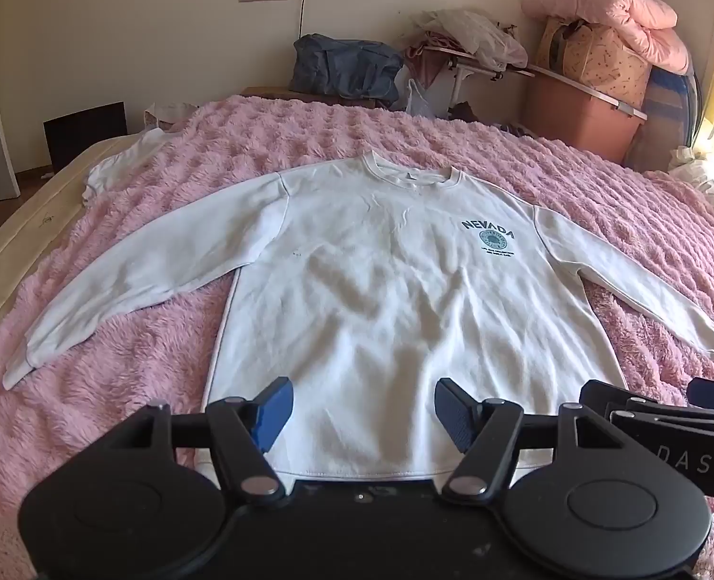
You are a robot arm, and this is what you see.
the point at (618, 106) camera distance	1.08 metres
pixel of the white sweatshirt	(384, 292)
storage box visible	Yes
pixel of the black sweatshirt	Can't see any black sweatshirt
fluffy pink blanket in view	Yes
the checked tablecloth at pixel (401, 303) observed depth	Not found
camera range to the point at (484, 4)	1.32 metres
